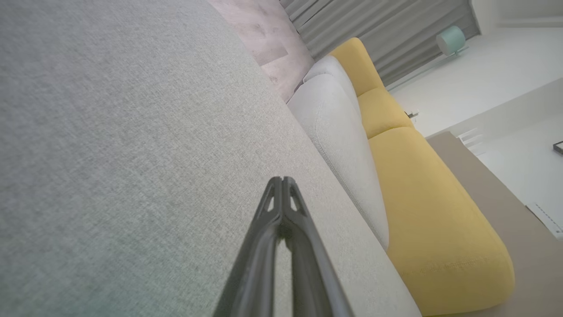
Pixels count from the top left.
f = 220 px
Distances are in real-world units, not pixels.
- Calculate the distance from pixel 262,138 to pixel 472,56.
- 3.413 m
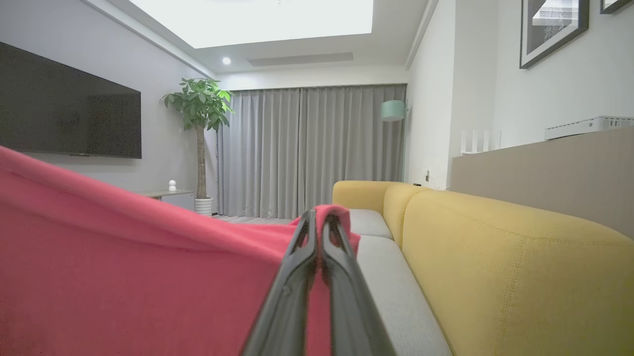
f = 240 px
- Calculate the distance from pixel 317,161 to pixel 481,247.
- 3.381 m
